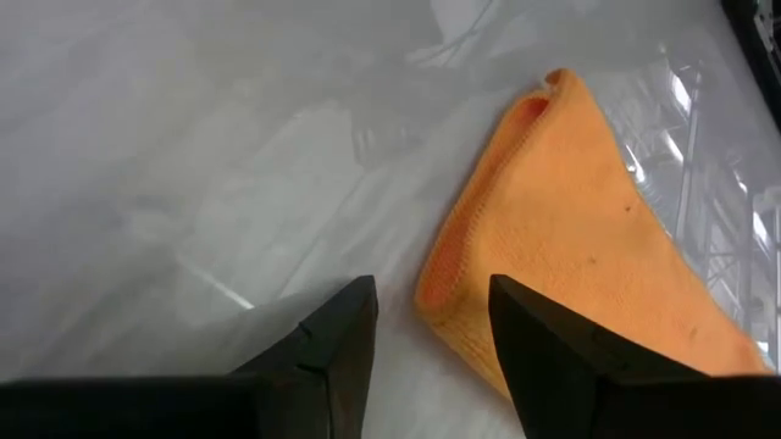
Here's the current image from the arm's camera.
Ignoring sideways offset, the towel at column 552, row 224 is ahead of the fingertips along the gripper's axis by 54 millimetres.
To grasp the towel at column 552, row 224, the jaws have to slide right.
